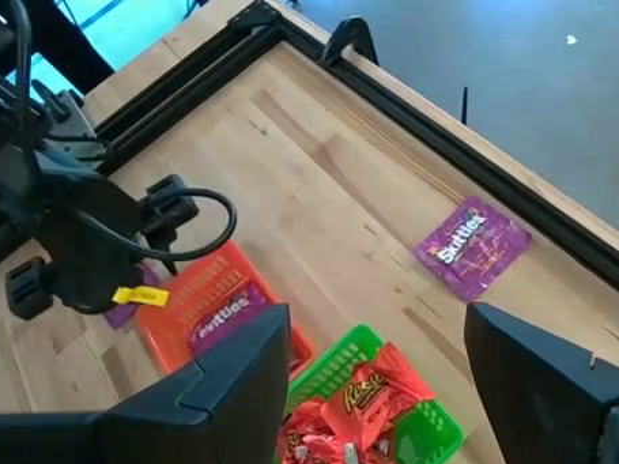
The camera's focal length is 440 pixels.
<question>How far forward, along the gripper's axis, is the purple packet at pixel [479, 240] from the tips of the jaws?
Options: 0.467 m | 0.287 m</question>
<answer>0.287 m</answer>
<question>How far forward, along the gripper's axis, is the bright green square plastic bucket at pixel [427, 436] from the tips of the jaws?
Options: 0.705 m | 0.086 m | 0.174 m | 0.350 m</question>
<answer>0.174 m</answer>
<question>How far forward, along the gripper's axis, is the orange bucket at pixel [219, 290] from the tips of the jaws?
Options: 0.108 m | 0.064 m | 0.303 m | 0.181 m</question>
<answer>0.303 m</answer>
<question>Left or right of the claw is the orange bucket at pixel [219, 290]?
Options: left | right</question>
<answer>left</answer>
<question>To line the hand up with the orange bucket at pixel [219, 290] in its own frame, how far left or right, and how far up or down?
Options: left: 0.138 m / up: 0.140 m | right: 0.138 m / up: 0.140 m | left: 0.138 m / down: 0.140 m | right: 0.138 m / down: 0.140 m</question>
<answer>left: 0.138 m / down: 0.140 m</answer>
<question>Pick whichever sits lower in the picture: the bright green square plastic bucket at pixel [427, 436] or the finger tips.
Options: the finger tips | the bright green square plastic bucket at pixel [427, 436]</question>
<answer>the bright green square plastic bucket at pixel [427, 436]</answer>
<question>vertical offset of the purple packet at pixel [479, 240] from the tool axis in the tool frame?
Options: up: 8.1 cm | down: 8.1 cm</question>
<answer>down: 8.1 cm</answer>
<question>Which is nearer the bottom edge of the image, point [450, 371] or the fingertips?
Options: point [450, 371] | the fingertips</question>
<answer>point [450, 371]</answer>
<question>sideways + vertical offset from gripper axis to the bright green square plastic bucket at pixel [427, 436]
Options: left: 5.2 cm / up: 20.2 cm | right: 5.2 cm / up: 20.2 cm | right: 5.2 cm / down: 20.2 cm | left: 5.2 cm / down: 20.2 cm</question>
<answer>right: 5.2 cm / down: 20.2 cm</answer>
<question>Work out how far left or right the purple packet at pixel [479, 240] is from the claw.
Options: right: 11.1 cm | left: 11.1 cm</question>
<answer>right: 11.1 cm</answer>
